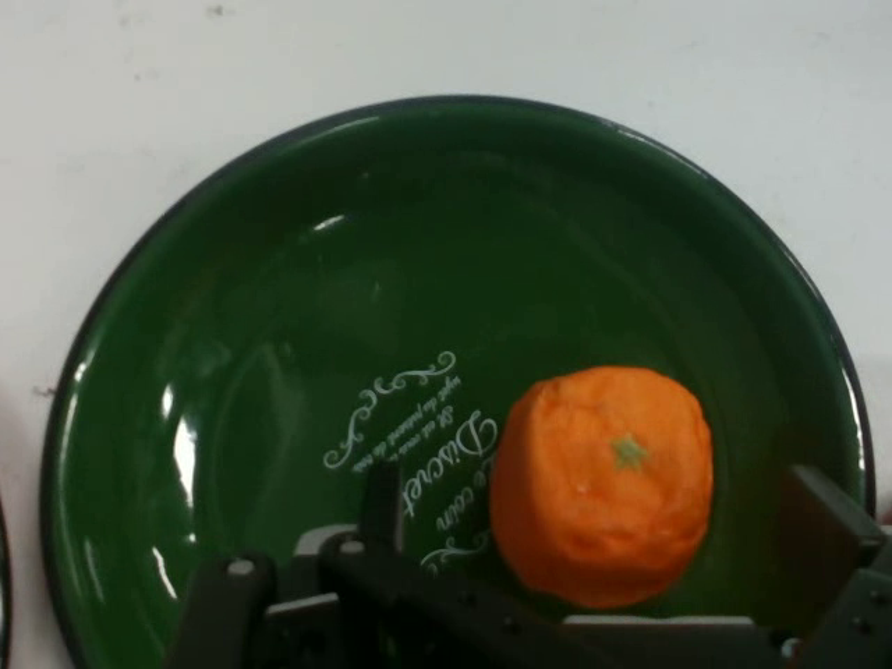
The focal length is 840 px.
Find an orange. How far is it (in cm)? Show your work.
Location: (602, 482)
Endpoints: (490, 483), (712, 492)
Apparent size = sqrt((712 - 490)^2 + (492 - 483)^2) = 222 px
Physical size: about 5.9 cm
Distance = focal length * physical size / apparent size = 840 * 5.9 / 222 = 22.3 cm
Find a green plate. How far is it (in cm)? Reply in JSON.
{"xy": [279, 279], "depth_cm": 27.4}
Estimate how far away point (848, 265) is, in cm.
27.8
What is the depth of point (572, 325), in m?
0.270
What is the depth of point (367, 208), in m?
0.281
